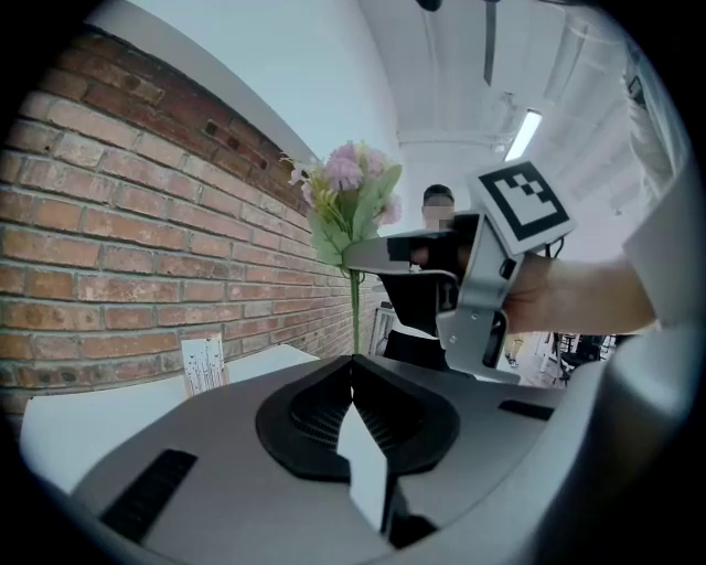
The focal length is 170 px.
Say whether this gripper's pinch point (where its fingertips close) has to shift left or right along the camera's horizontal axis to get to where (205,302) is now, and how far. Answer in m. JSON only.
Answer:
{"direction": "left", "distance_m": 0.376}

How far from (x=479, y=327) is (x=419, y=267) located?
5.8cm

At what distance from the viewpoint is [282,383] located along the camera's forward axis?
7.1 cm

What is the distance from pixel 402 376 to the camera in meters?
0.076

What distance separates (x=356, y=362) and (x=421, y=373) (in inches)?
1.53

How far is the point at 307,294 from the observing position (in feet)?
2.441

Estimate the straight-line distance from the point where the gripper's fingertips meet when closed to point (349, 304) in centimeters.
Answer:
111.7

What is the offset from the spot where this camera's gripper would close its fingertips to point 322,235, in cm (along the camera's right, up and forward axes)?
(-3.8, 9.9, 6.1)

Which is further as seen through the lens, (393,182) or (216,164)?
(216,164)

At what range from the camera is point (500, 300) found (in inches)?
3.13

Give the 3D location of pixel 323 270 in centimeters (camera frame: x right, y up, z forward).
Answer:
(-13.9, 4.0, 84.6)

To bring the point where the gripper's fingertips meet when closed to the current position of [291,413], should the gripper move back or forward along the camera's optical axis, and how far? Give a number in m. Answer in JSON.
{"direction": "back", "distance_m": 0.056}

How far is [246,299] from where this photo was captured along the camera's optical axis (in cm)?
46.0

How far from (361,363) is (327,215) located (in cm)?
13.8

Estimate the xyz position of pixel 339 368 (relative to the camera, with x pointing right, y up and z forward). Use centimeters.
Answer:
(-0.7, -5.3, 9.2)

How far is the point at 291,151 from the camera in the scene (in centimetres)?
43.3

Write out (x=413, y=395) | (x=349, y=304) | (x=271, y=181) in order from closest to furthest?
(x=413, y=395) → (x=271, y=181) → (x=349, y=304)

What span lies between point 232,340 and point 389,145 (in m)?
1.786

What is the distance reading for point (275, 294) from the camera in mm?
566

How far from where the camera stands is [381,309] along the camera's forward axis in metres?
1.946

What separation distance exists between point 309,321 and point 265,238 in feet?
1.475

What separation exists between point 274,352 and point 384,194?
24.07 inches

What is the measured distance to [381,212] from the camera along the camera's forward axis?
0.584 ft

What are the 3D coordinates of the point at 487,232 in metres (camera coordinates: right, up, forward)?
(0.080, 0.027, 0.080)

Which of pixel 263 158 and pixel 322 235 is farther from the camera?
pixel 263 158

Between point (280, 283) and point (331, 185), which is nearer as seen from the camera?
point (331, 185)

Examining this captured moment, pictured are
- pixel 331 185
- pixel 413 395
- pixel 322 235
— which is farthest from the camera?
pixel 322 235
